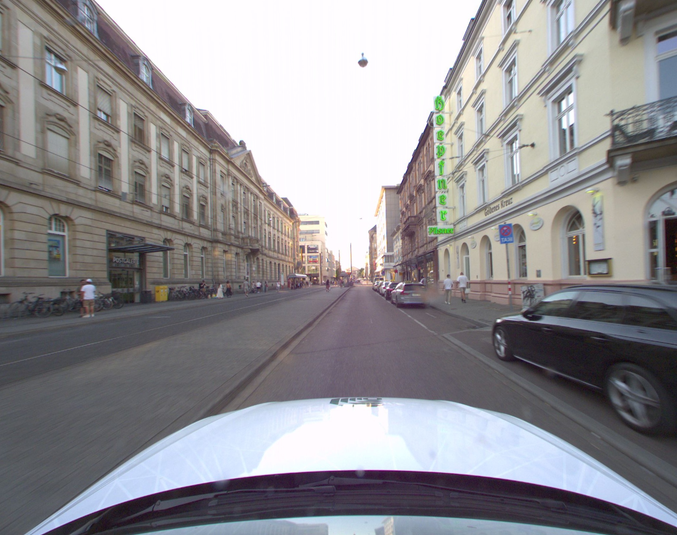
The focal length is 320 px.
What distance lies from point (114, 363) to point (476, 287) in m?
18.5

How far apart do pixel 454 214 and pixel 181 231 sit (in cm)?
2457

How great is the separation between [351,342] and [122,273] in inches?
1040

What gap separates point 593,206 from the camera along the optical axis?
9.50m

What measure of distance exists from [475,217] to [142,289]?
25.1 meters

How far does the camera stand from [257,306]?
793 inches

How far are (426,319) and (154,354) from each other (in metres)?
9.63

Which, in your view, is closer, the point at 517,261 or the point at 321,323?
the point at 321,323

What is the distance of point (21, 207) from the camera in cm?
1682

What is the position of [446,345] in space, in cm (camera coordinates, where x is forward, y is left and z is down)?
(741, -259, 183)

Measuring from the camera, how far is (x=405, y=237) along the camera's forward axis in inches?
1875

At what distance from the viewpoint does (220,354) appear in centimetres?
614

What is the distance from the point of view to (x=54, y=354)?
711 centimetres

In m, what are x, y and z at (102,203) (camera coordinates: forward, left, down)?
(21.99, 15.57, -4.12)

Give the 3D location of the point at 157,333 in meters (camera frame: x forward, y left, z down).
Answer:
(9.88, 5.48, 2.00)

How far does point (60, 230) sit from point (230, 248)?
21.6 m

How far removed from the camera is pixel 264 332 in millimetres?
8686

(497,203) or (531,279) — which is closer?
(531,279)

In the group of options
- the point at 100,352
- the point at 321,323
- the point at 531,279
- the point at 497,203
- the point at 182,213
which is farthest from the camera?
the point at 182,213

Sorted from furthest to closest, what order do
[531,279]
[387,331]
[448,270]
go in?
[448,270]
[531,279]
[387,331]

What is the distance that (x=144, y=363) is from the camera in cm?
555

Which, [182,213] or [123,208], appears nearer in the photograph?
[123,208]

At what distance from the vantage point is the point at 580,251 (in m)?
10.9
